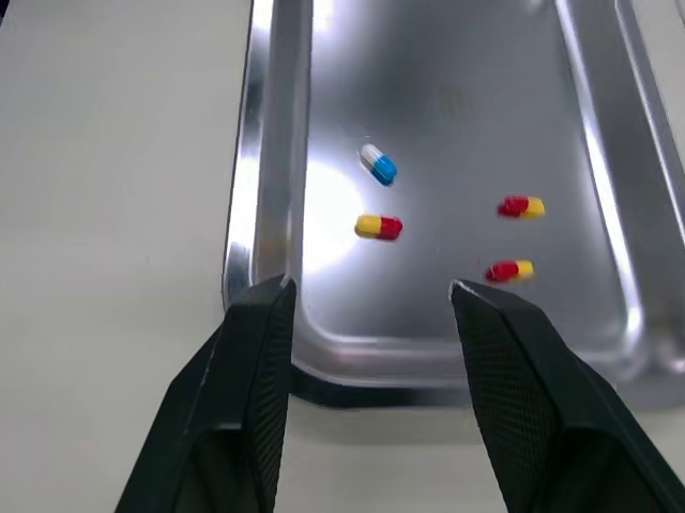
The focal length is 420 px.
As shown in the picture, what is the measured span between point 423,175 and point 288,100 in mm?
74

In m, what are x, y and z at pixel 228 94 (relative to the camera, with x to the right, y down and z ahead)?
(-0.056, -0.080, 0.199)

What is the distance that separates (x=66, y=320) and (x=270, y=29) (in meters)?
0.15

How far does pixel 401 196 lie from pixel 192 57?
0.12 metres

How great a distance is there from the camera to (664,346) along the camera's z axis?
0.595ft

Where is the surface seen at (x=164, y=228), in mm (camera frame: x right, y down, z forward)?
(-76, -14, 175)

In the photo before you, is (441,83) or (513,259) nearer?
(513,259)

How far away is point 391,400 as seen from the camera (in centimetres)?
13.9

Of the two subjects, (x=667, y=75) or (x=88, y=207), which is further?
(x=667, y=75)

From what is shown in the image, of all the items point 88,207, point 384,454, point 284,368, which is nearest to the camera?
point 284,368

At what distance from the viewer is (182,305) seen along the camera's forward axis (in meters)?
0.17

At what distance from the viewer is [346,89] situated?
21.1cm

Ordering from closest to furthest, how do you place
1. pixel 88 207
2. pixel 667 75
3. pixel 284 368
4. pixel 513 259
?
pixel 284 368 < pixel 88 207 < pixel 513 259 < pixel 667 75

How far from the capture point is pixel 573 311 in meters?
0.20

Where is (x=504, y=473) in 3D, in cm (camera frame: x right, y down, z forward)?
(2.8, 3.8, 7.4)

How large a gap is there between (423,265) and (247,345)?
132 mm

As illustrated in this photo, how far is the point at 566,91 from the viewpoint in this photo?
238 millimetres

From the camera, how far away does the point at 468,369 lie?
0.09 meters

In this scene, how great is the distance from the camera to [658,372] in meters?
0.17

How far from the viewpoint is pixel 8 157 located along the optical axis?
174mm

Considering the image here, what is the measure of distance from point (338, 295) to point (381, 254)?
2.7cm

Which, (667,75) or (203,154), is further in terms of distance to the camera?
(667,75)

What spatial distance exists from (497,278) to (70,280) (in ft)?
0.59
